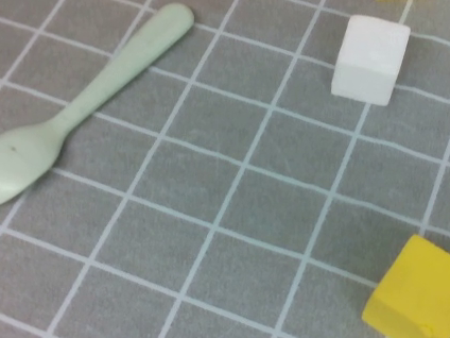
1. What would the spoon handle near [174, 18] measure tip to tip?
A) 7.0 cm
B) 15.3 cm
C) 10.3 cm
C) 10.3 cm
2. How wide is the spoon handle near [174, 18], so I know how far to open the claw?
1.6 cm
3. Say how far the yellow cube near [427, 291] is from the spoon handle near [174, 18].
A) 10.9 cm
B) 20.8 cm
B) 20.8 cm
